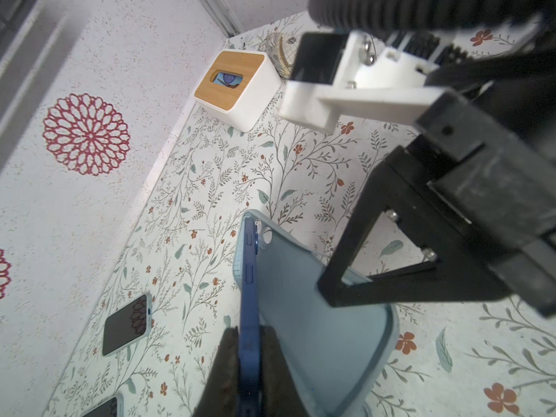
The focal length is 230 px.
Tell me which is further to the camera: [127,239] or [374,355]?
[127,239]

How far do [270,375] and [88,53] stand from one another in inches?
26.29

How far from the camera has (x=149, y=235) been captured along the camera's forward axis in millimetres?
515

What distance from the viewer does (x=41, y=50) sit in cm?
39.7

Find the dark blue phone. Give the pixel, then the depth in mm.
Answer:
(248,281), 111 mm

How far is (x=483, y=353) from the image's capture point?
0.212m

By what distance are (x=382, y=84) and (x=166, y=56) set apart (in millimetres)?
655

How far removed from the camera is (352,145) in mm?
335

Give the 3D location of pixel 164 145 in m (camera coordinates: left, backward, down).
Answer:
(0.326, -0.627, -0.169)

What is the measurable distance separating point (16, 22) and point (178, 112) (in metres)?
0.352

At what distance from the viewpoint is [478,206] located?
0.079 m

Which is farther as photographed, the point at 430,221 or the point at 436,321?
the point at 436,321

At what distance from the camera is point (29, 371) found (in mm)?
484

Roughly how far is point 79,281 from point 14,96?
1.322 ft

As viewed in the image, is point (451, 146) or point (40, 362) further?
point (40, 362)

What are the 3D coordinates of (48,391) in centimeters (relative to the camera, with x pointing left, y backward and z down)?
(58.2, -52.4, 43.7)

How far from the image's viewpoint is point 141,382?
37.4cm

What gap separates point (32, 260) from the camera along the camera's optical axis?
453mm

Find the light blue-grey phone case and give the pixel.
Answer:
[314,325]
